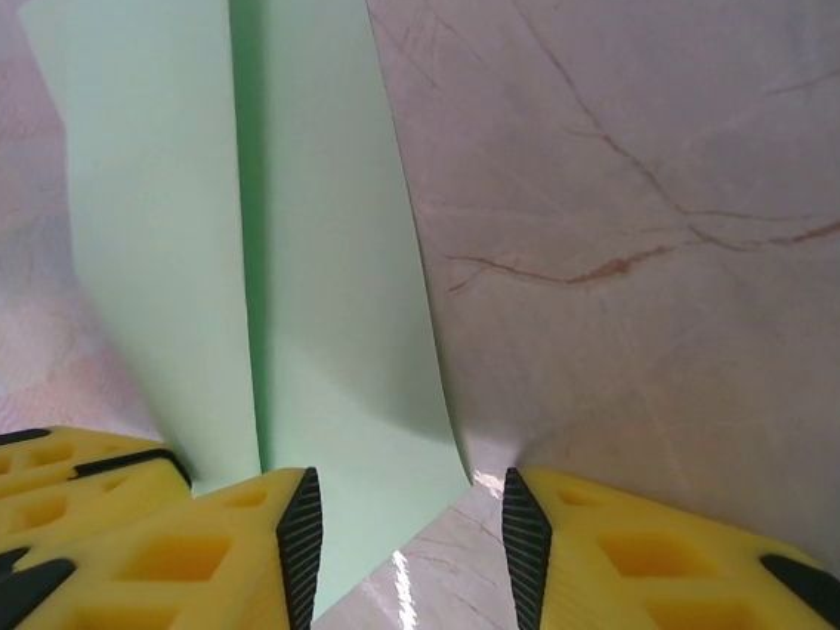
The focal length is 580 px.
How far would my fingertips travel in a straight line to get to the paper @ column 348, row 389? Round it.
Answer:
From the end effector fingertips to the paper @ column 348, row 389 it is 1 in.
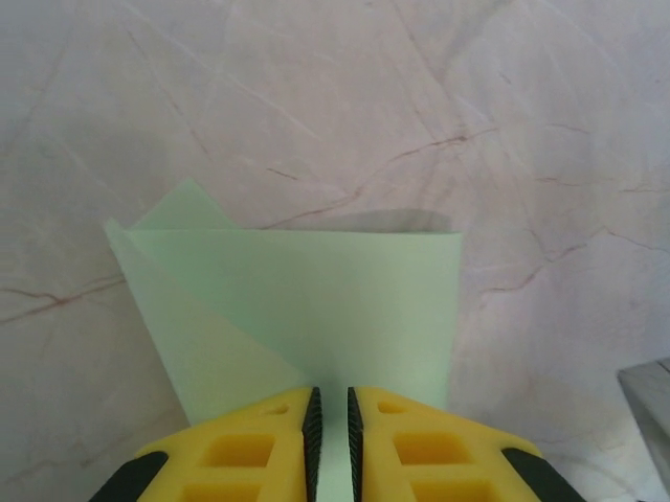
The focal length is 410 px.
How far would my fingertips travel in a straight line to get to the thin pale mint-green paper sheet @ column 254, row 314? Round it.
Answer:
From the end effector fingertips to the thin pale mint-green paper sheet @ column 254, row 314 it is 1 in.
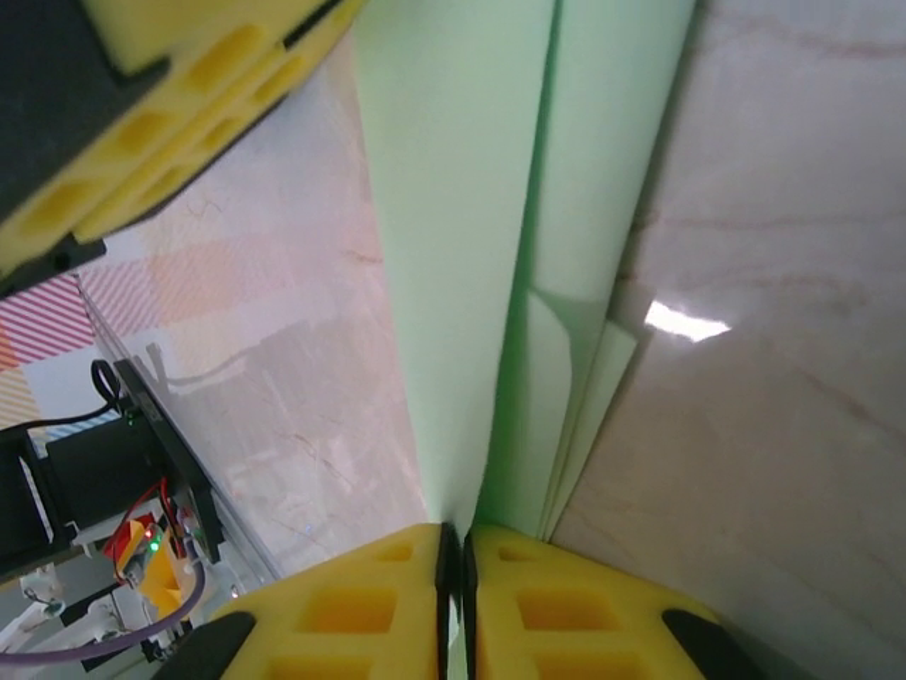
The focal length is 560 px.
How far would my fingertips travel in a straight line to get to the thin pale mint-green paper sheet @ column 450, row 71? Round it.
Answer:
From the end effector fingertips to the thin pale mint-green paper sheet @ column 450, row 71 it is 3 in.
